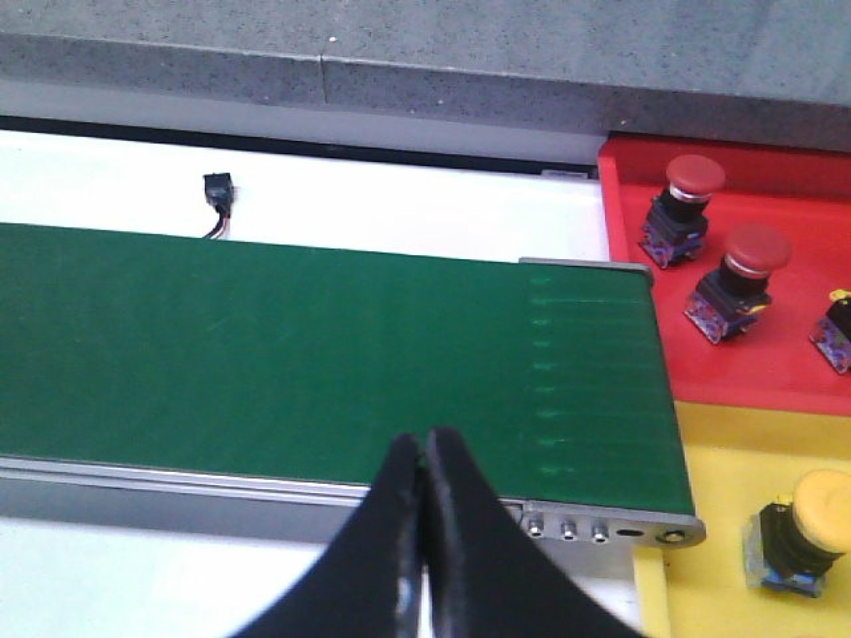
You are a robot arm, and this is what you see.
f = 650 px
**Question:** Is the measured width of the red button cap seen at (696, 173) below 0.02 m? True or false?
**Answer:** False

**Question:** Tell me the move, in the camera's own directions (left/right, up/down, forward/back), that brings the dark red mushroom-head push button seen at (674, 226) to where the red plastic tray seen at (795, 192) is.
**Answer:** Right by 0.12 m, then up by 0.04 m, then forward by 0.07 m

